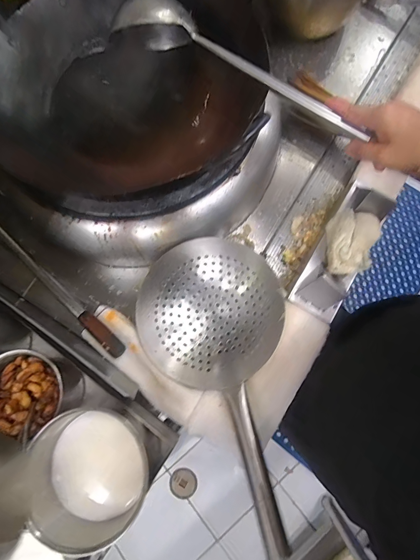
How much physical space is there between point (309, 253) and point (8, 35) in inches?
24.68

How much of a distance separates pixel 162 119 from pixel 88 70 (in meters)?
0.191

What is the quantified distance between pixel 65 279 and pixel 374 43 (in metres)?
0.820

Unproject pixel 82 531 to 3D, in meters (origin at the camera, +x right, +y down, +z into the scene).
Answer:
(-0.158, 0.315, 0.404)

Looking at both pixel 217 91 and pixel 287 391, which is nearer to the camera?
pixel 287 391

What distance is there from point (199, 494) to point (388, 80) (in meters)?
1.422

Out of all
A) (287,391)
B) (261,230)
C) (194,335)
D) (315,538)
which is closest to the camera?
(287,391)

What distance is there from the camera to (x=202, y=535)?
1.143 metres

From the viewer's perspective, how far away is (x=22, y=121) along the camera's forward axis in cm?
52.8

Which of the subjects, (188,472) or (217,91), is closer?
(217,91)

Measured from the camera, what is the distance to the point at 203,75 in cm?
59.1

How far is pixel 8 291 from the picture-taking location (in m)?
0.562

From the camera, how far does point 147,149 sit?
0.526 meters

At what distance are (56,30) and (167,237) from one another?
0.418 m

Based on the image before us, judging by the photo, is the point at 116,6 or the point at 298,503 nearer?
the point at 116,6

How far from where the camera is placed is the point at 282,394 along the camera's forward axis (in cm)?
47.1

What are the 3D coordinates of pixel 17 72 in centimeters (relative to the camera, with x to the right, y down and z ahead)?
(-31.8, -34.5, 53.4)

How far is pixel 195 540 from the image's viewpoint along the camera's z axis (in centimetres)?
114.5

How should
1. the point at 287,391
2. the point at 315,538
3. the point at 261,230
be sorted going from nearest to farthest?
the point at 287,391
the point at 261,230
the point at 315,538

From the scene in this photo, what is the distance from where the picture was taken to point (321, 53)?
2.184ft

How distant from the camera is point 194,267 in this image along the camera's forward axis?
0.549 meters

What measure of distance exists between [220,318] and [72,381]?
26.0cm

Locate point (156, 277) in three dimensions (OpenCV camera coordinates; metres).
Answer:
(-0.089, -0.004, 0.538)
